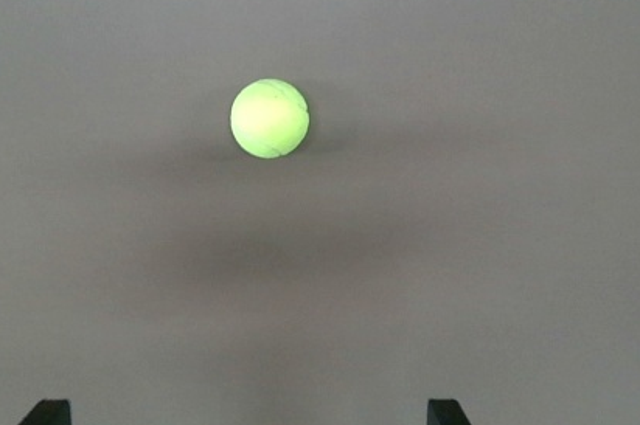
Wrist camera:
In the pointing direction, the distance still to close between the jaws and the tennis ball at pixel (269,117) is 33 centimeters.
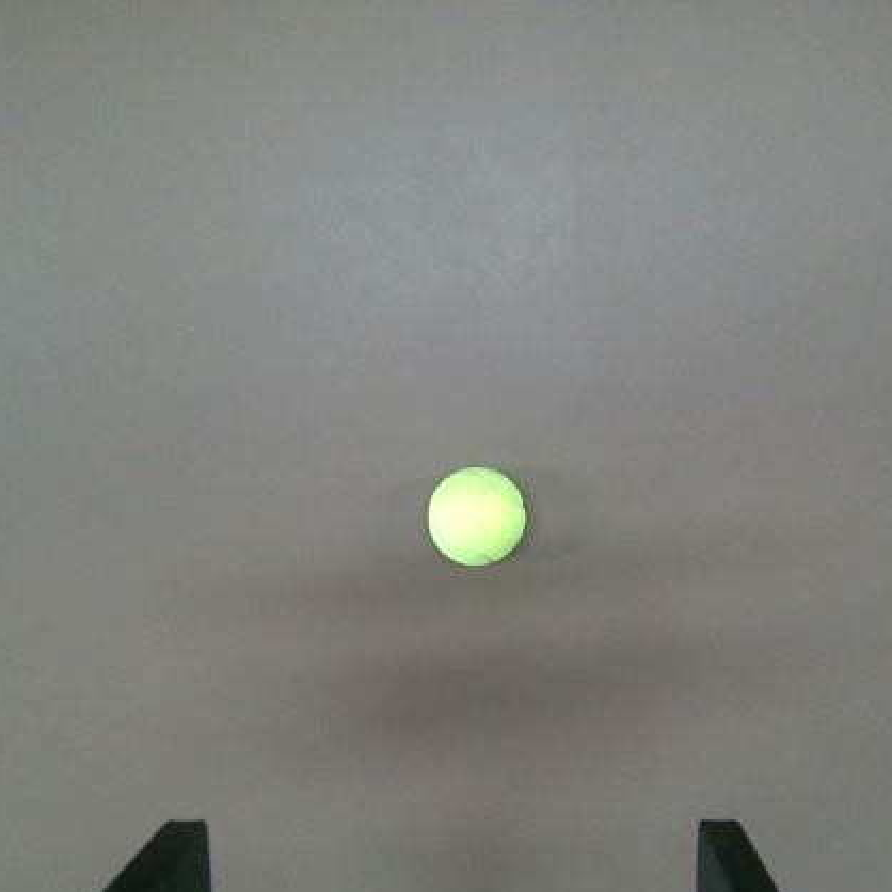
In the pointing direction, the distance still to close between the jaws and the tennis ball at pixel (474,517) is 38 centimeters.
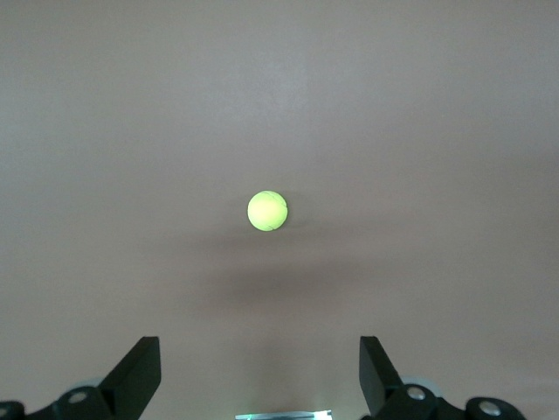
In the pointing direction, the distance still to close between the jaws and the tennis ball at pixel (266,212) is 38 centimeters.
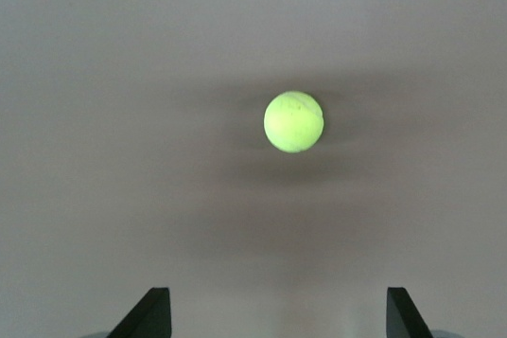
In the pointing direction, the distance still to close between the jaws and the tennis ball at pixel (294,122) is 22 centimeters.
